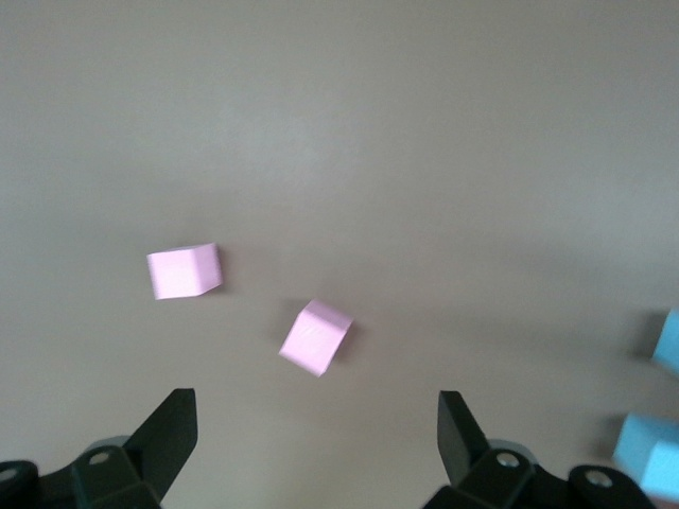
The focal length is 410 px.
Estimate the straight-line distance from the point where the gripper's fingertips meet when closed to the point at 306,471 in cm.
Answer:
51.1

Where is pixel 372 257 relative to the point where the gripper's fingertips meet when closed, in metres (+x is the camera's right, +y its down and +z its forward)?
(0.049, -0.065, 0.372)

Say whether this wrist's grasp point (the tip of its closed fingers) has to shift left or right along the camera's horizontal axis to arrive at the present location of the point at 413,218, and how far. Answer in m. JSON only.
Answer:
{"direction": "right", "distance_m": 0.099}

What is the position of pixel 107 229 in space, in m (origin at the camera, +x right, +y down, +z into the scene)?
(-0.343, -0.043, 0.596)

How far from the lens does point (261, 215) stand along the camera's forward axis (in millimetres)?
553

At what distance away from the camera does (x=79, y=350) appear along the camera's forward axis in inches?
25.15

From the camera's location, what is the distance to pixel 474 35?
18.71 inches

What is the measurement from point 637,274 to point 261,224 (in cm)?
47.0

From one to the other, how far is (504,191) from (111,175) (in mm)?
532

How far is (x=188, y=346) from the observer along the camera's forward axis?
605 mm

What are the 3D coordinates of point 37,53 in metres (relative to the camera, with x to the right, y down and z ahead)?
(-0.426, -0.287, 0.570)

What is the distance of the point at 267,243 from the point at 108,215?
244 millimetres

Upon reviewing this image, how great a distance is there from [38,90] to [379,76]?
0.482 metres

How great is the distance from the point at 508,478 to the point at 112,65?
0.658m

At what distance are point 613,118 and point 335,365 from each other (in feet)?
1.495

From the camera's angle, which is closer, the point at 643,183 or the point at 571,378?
the point at 643,183

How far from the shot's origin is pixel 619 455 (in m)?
0.514

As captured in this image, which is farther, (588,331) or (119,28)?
(119,28)

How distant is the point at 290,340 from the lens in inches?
20.16

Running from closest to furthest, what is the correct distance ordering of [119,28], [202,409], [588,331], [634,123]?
1. [634,123]
2. [588,331]
3. [119,28]
4. [202,409]

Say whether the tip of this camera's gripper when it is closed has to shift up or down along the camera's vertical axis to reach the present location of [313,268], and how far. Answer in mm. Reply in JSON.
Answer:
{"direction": "up", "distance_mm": 49}

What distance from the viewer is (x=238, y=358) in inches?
23.43

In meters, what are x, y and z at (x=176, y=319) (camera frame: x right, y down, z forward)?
(-0.244, 0.089, 0.602)

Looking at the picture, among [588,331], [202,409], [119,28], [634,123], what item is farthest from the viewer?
[202,409]

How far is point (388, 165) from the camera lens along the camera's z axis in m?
0.514

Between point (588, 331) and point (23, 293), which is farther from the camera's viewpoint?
point (23, 293)

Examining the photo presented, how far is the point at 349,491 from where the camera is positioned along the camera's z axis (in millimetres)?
599
